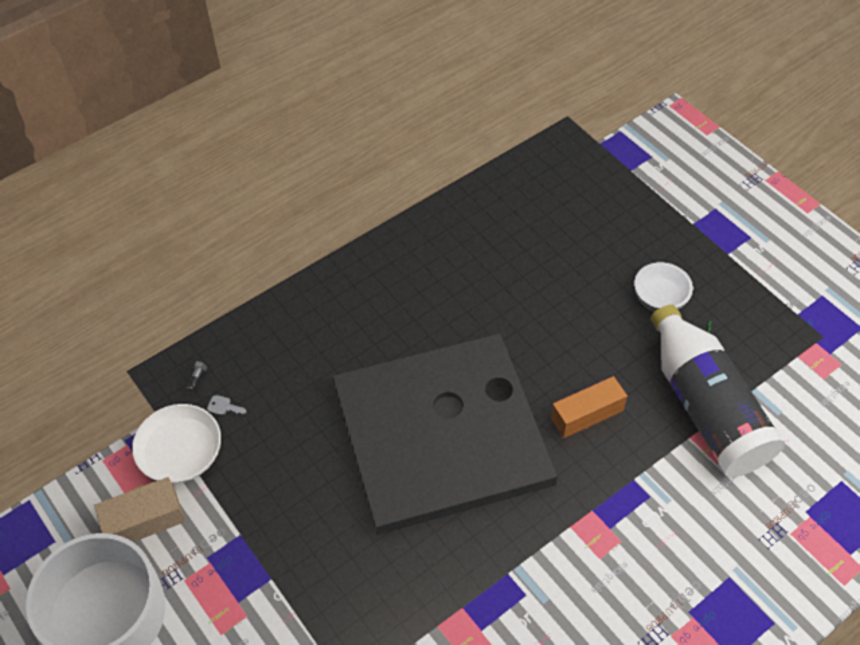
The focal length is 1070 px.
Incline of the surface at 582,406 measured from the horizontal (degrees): 1
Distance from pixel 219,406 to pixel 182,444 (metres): 0.056
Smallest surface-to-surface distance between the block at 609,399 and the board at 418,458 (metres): 0.021
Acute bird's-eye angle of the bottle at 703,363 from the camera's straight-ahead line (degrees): 21
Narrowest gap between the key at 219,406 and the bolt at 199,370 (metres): 0.023
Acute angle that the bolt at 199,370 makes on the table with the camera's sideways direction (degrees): 74
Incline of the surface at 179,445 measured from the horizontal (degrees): 0
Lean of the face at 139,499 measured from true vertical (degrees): 90
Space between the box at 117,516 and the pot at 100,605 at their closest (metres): 0.005
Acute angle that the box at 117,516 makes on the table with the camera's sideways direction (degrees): 24
